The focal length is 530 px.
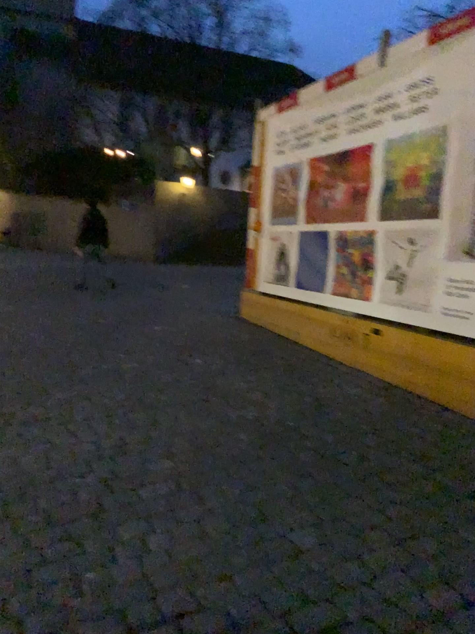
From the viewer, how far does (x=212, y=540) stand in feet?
7.00

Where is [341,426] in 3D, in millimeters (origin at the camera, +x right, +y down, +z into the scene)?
(652, 720, 3264)

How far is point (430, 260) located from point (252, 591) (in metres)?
2.67

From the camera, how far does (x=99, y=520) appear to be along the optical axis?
2.26 metres

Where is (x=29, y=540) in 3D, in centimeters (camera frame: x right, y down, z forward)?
(-84, 93, 213)

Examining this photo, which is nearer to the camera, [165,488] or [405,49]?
[165,488]

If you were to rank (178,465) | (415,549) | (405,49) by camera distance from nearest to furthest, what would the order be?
(415,549), (178,465), (405,49)

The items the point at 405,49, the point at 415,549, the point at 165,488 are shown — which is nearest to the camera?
the point at 415,549

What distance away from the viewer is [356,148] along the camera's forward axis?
4.59m

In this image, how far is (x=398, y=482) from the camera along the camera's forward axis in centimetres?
260

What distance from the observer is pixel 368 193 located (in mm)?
4402

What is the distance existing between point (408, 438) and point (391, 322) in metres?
1.28

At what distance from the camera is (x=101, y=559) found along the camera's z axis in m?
2.01

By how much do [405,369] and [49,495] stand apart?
2.65 metres

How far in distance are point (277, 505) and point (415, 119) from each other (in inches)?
118

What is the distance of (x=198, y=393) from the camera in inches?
152

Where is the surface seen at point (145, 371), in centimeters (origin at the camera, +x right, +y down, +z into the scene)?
(-75, 51, 438)

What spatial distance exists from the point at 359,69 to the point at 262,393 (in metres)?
2.95

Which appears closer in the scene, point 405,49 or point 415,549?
point 415,549

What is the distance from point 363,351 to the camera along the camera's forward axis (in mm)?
4406

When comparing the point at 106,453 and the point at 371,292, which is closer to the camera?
the point at 106,453

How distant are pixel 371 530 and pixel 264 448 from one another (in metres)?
0.86

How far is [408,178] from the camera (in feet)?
13.1
